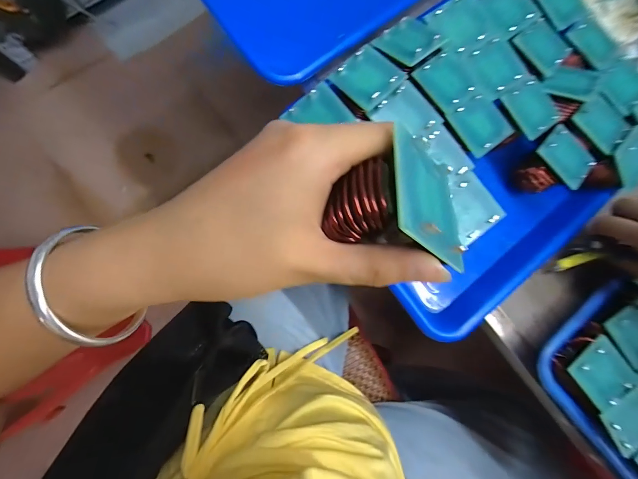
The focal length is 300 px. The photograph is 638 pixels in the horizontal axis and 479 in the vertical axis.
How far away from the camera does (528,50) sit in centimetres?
26.8

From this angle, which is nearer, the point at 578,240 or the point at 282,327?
the point at 578,240

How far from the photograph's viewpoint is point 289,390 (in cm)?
33.5

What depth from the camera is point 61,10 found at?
0.911m

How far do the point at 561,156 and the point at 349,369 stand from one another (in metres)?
0.404

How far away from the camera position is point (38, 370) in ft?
0.587

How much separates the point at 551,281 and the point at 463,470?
29.4 cm

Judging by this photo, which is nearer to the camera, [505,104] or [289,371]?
[505,104]

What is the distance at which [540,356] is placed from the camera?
0.269 meters

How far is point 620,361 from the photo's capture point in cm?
25.3

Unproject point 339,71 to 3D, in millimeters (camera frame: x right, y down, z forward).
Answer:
(17, -138, 242)

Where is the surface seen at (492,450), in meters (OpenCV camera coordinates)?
(0.269, 0.327, 0.459)

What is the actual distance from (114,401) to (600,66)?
58.3cm

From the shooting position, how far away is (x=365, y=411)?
35.1 cm

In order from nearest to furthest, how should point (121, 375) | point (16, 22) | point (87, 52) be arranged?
point (121, 375)
point (16, 22)
point (87, 52)

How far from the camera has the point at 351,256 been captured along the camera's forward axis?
0.357 ft

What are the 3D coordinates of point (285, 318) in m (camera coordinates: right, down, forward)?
(-0.048, 0.112, 0.420)

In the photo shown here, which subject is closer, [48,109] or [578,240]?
[578,240]

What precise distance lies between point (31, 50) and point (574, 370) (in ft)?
4.919

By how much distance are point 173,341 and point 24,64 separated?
3.947 feet

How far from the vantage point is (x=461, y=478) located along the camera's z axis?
0.402 meters

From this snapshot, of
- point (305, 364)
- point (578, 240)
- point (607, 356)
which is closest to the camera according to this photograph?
point (607, 356)

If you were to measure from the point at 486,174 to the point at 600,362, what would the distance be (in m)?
0.192
